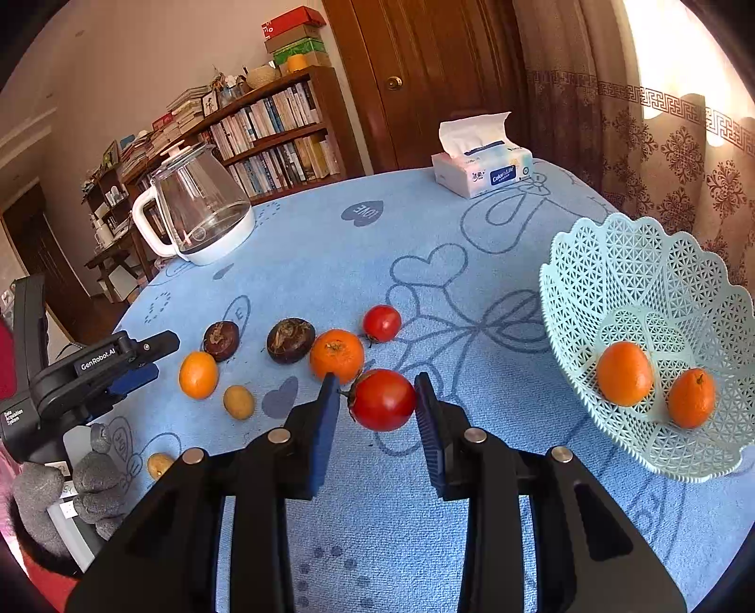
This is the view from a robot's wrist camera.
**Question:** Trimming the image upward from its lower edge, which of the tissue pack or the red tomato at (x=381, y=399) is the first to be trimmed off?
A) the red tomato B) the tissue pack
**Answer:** A) the red tomato

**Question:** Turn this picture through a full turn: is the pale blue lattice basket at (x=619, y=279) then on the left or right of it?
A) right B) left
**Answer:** A) right

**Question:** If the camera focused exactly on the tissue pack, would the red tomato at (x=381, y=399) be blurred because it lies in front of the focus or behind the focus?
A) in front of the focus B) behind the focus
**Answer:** A) in front of the focus

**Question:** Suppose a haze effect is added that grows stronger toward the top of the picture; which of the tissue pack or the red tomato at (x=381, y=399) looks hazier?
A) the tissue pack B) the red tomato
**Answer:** A) the tissue pack

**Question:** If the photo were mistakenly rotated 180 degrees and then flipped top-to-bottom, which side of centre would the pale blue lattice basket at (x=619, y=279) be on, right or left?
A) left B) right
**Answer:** A) left

